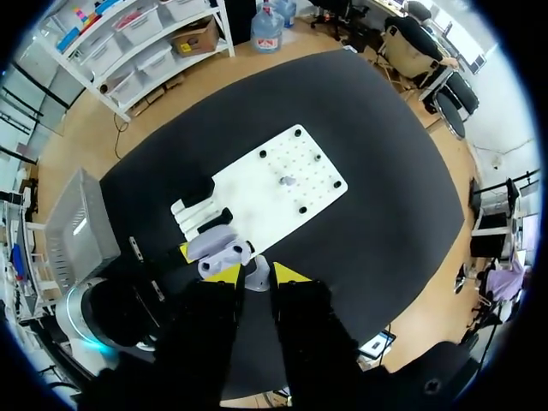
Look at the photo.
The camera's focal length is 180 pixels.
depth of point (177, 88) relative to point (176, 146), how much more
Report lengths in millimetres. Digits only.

899

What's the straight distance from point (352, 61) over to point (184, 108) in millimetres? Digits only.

1249

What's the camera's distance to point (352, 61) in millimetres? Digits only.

369

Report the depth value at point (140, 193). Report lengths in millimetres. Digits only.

324

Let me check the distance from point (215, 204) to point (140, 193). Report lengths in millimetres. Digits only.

180

